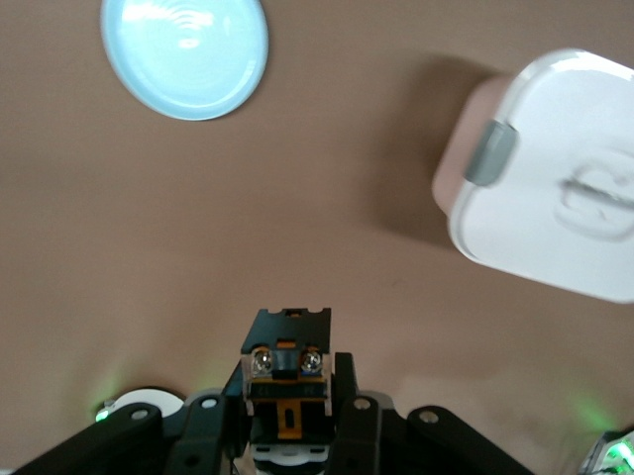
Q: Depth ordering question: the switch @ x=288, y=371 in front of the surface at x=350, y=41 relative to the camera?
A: yes
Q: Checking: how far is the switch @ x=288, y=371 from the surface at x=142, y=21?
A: about 49 centimetres
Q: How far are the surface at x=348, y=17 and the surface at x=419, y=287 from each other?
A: about 41 centimetres
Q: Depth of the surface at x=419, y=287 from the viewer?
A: about 64 centimetres
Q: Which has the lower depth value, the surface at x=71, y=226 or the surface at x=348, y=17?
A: the surface at x=348, y=17
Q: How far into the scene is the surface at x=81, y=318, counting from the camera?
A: about 61 centimetres
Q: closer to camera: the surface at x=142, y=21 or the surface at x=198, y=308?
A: the surface at x=142, y=21
